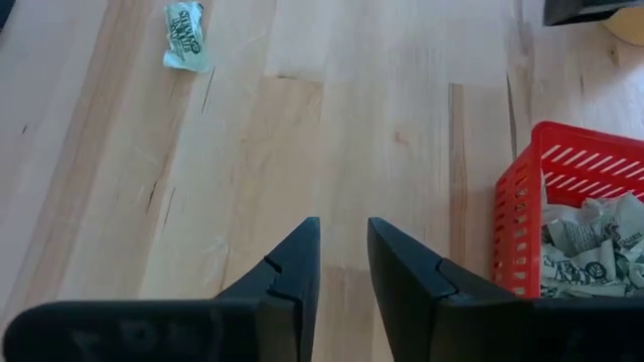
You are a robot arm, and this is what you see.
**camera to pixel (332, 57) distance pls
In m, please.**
0.234

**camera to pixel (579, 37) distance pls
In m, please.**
0.249

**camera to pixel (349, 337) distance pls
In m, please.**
0.181

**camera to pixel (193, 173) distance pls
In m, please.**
0.204

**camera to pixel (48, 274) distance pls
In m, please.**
0.182

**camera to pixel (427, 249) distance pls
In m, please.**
0.082

